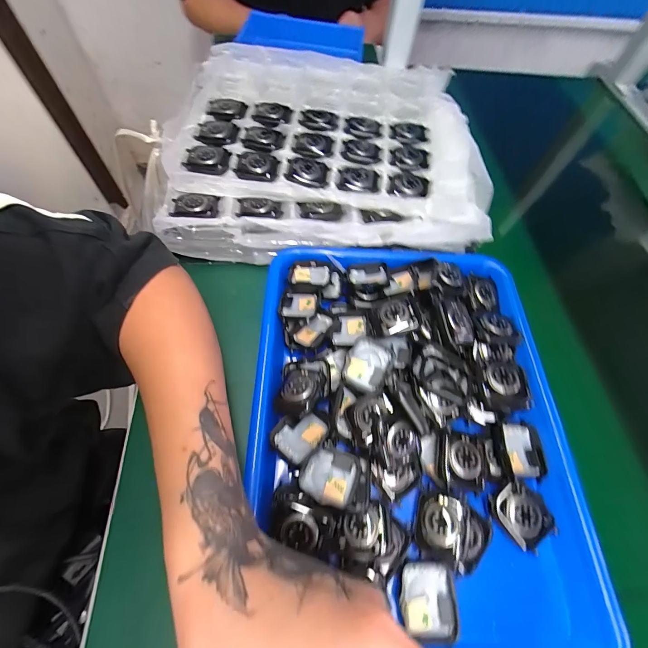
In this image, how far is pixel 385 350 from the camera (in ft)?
0.918

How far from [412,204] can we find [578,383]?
0.879 m

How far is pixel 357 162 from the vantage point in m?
0.359

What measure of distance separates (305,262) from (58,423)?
0.270 metres

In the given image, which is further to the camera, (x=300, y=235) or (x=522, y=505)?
(x=300, y=235)

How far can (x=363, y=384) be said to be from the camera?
0.279 metres

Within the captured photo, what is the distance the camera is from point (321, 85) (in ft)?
1.430

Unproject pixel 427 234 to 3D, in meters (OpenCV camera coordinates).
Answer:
(0.106, -0.092, 0.331)

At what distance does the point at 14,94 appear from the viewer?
35.49 inches

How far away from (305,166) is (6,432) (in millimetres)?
352

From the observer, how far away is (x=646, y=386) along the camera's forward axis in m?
0.799

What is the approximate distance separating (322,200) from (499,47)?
1150 millimetres

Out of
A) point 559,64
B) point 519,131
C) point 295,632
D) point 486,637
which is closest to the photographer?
point 295,632

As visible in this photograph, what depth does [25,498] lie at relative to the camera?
0.253 m

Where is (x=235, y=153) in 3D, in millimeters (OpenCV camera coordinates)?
(-98, -189, 356)

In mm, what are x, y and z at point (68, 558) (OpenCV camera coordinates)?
(-221, 203, 278)

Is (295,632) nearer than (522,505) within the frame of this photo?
Yes

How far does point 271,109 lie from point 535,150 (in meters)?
0.642

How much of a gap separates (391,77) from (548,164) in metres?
0.517

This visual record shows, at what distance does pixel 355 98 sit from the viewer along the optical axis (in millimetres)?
427

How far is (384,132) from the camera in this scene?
0.389m

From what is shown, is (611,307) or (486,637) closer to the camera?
(486,637)

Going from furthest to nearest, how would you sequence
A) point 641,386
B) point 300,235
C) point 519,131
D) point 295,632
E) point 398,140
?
point 641,386 > point 519,131 > point 398,140 > point 300,235 > point 295,632
